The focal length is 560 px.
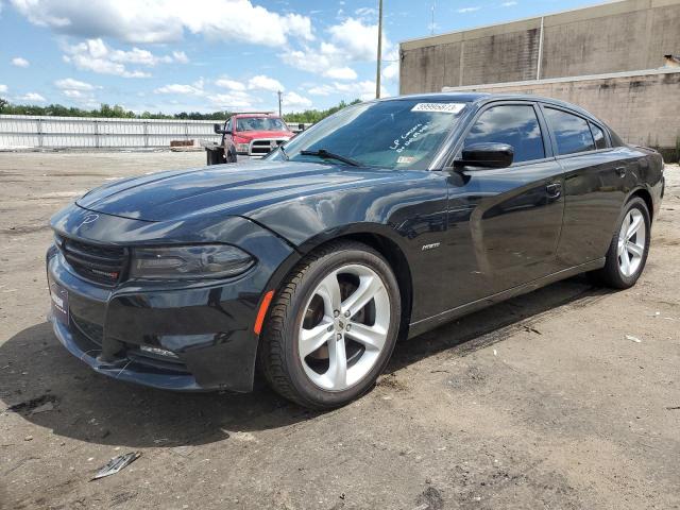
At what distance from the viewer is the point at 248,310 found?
232 cm

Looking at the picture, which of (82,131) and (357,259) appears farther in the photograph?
(82,131)

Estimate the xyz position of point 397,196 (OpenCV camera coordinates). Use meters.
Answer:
(0.29, -0.30, 2.85)

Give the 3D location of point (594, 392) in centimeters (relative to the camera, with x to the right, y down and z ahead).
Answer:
(135, 73, 298)

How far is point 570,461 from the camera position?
7.68 ft

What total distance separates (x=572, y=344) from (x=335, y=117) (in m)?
2.27

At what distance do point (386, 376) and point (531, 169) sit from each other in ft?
5.45

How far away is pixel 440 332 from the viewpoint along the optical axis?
380cm

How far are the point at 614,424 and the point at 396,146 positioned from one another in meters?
1.88

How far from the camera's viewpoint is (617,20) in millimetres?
35906

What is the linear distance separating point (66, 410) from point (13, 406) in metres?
0.29

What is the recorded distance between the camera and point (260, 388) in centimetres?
297

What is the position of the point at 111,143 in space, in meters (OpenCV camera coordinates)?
(-16.69, -8.09, 41.00)

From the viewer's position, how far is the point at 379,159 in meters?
3.29

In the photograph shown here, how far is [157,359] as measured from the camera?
238 centimetres

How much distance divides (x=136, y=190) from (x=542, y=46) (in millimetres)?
42176

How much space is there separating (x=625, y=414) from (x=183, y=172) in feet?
8.81

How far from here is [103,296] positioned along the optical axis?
2.39 metres

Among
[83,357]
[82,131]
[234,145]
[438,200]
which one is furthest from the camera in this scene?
[82,131]

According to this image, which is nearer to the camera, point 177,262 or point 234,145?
point 177,262

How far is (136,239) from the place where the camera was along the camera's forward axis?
7.70 ft

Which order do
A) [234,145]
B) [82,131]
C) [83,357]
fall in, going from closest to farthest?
[83,357] → [234,145] → [82,131]

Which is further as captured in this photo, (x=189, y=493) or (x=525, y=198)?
(x=525, y=198)
